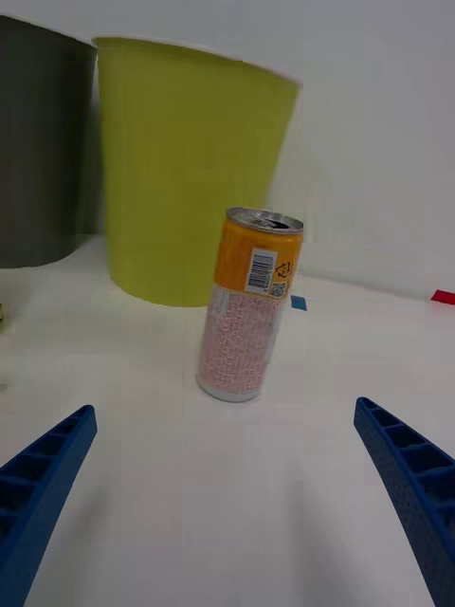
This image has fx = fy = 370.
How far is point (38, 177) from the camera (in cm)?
37.3
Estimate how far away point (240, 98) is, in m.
0.300
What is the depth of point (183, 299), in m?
0.393
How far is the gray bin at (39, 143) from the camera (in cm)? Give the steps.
True size ≈ 22.6 cm
Edges: (51, 30), (51, 263)
Size in pixels = 263 - 30 = 233 px
Distance = focal length * true size / size in pixels = 370 * 22.6 / 233 = 35.9 cm
